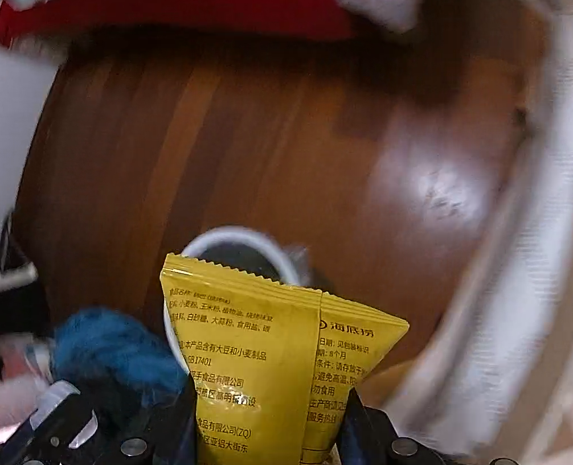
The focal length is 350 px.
Prompt: Does the camera see pixel (x=4, y=119) at a greater distance than pixel (x=533, y=334)?
Response: yep

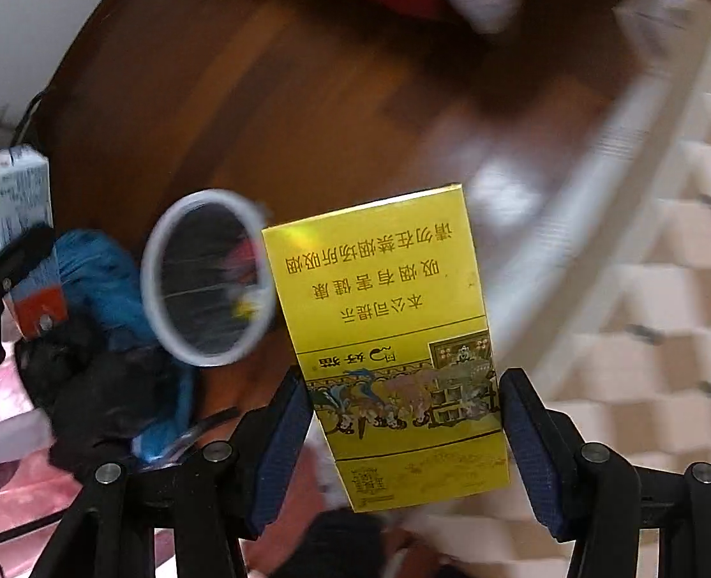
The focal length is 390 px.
Prompt: Does the camera see pixel (x=76, y=189) at a greater distance than pixel (x=179, y=444)?
Response: yep

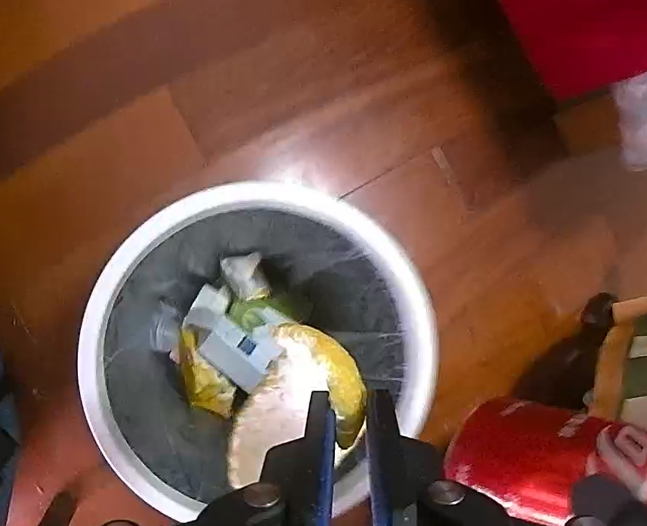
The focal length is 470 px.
Prompt: Does the camera see pixel (x=559, y=129) at a greater distance than pixel (x=275, y=287)?
Response: yep

